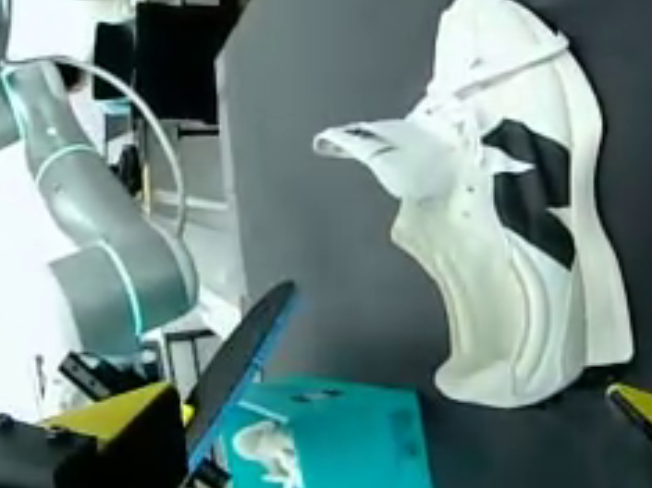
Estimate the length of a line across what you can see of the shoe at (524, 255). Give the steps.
True span ≈ 20.9 cm
Edges: (433, 79), (583, 369)
Span in the image = √((583 - 433)² + (369 - 79)²) = 326 px
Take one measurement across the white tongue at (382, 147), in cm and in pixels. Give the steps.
True span ≈ 7.1 cm
Edges: (342, 125), (451, 185)
Span in the image = √((451 - 342)² + (185 - 125)²) = 124 px
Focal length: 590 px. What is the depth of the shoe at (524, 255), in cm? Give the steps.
Depth = focal length × true span / span in the image = 590 × 20.9 / 326 = 37.8 cm
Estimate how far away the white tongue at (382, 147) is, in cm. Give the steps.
Depth = focal length × true span / span in the image = 590 × 7.1 / 124 = 33.8 cm
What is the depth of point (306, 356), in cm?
83.6
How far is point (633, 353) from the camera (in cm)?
34.7
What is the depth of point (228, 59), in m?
1.146
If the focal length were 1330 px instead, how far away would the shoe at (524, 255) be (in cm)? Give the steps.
Depth = focal length × true span / span in the image = 1330 × 20.9 / 326 = 85.3 cm
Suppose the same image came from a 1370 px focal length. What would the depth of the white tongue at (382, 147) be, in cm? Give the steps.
Depth = focal length × true span / span in the image = 1370 × 7.1 / 124 = 78.4 cm
